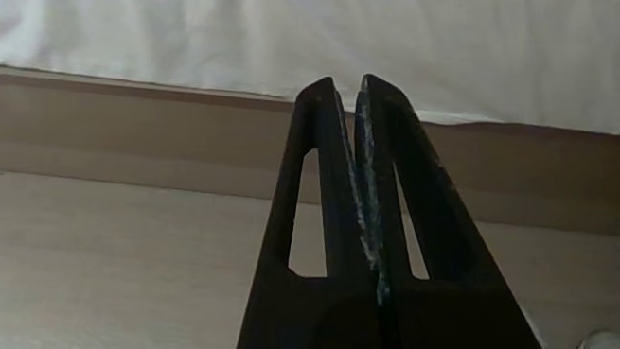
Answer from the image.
which of the surface at (573, 89) and the surface at (188, 241) does the camera see from farther away Answer: the surface at (188, 241)
How far does the camera sit from the surface at (88, 30)? (Unit: cm) Answer: 62.5 cm
the depth at the surface at (228, 233)? (Unit: cm) Answer: 91.6 cm
